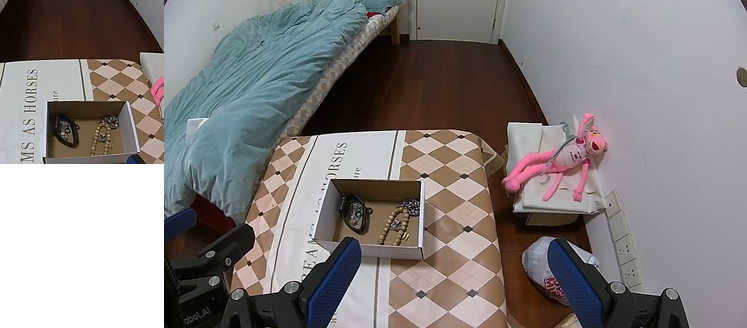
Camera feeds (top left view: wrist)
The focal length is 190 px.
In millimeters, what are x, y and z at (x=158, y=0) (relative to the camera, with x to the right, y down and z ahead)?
(607, -637, 1247)

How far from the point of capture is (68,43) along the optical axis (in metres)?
1.30

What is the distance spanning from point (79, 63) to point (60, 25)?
100.9cm

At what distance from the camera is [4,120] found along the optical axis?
15.51 inches

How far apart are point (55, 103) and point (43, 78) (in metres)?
0.14

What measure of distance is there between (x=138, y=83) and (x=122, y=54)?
0.82 m

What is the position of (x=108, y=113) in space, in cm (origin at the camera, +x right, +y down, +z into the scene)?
(6.2, 7.2, 41.8)

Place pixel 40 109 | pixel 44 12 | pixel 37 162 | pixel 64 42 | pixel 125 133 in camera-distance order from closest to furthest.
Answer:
pixel 37 162 → pixel 125 133 → pixel 40 109 → pixel 64 42 → pixel 44 12

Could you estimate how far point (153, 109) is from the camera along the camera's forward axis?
46.8 centimetres

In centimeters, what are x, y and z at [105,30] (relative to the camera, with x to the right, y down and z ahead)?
(19.9, -42.4, 147.6)

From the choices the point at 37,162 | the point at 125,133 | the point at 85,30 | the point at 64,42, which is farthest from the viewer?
the point at 85,30

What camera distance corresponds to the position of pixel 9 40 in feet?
4.14

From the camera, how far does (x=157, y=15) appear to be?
129.7 cm

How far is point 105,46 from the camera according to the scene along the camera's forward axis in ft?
4.37

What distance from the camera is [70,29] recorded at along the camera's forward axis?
4.665 ft

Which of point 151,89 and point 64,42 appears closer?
point 151,89

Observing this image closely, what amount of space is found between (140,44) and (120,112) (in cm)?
114.7

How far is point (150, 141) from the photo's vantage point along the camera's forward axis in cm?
40.7

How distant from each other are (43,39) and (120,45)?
58.2cm

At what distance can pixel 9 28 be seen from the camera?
1.36 metres

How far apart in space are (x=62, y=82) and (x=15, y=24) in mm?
1151

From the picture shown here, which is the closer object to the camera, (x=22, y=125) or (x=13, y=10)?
(x=22, y=125)

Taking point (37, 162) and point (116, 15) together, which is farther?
point (116, 15)
